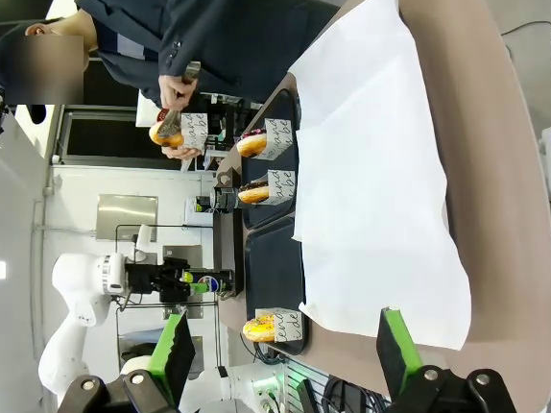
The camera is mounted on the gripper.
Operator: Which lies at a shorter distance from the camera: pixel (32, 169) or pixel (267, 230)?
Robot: pixel (267, 230)
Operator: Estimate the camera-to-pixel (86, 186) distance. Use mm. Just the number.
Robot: 3855
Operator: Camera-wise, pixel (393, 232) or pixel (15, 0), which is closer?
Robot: pixel (393, 232)
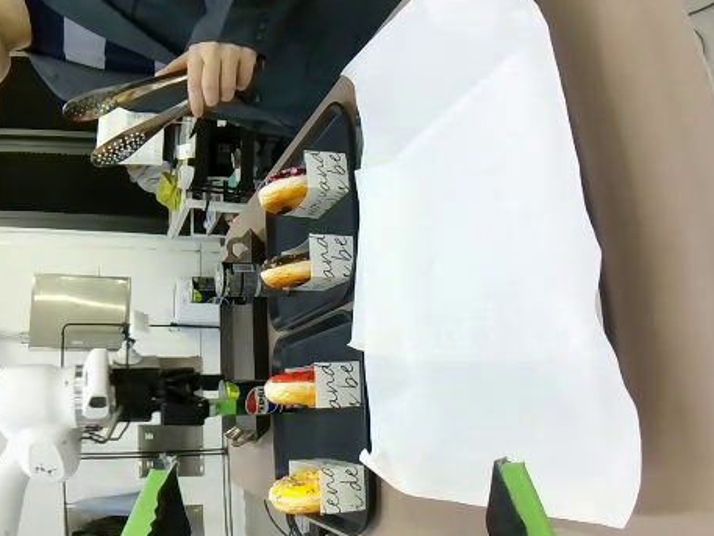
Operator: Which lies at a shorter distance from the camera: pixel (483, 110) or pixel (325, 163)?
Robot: pixel (483, 110)
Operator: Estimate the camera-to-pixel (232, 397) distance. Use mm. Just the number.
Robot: 761
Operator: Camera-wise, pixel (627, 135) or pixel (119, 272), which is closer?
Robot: pixel (627, 135)
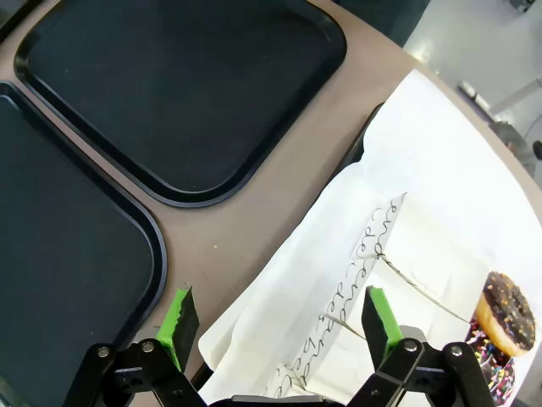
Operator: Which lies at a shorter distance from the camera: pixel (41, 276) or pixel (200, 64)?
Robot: pixel (41, 276)
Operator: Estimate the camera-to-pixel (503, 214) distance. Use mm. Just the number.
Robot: 275
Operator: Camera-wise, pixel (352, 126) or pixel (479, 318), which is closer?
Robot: pixel (479, 318)
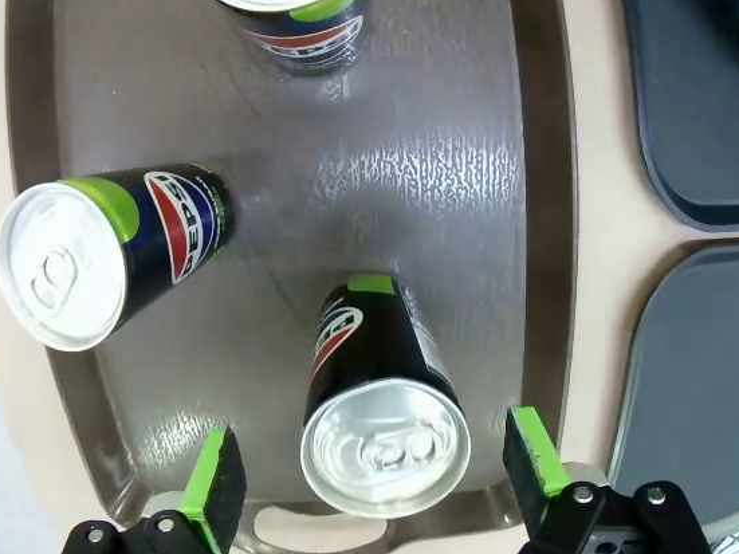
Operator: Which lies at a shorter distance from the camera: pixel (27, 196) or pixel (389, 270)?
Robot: pixel (27, 196)
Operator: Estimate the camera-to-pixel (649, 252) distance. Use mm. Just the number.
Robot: 253
